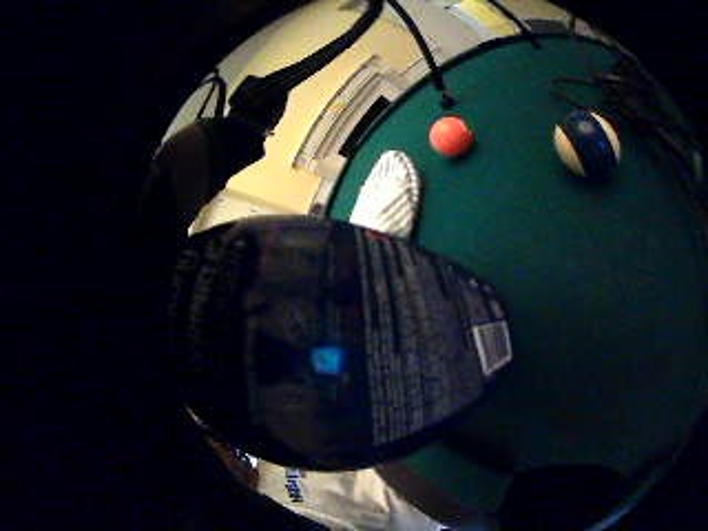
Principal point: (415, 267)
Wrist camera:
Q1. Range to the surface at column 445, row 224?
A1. 0.22 m

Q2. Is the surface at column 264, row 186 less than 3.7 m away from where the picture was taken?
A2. Yes

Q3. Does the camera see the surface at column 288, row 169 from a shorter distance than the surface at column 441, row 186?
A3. No

